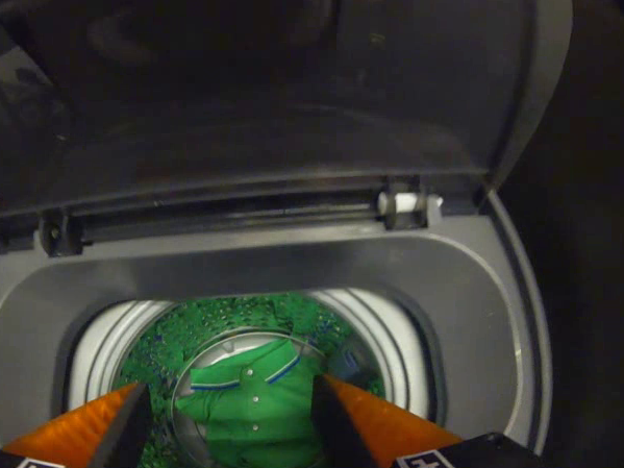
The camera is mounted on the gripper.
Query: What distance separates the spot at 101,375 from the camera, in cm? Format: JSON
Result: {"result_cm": 20.6}
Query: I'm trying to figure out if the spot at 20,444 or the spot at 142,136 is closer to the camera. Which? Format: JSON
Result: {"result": "spot at 20,444"}
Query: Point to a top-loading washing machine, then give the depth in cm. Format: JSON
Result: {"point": [32, 356], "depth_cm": 16.2}
